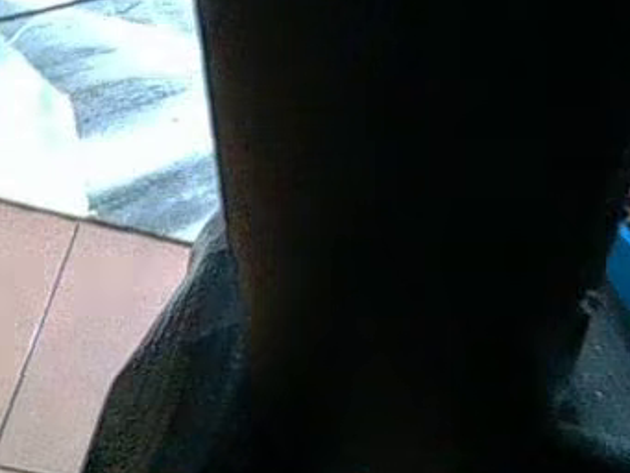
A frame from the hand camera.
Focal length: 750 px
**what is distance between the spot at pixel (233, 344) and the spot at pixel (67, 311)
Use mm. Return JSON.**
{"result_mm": 827}

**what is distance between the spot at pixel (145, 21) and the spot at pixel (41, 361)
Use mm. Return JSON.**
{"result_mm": 502}

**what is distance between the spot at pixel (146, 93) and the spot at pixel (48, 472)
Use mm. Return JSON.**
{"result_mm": 481}

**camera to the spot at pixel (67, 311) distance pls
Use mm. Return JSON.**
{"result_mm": 843}

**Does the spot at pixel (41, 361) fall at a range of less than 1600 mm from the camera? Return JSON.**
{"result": true}

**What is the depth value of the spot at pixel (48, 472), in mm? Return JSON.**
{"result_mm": 772}

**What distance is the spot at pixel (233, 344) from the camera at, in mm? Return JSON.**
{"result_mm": 64}

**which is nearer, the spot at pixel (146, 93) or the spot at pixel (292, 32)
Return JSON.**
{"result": "spot at pixel (292, 32)"}

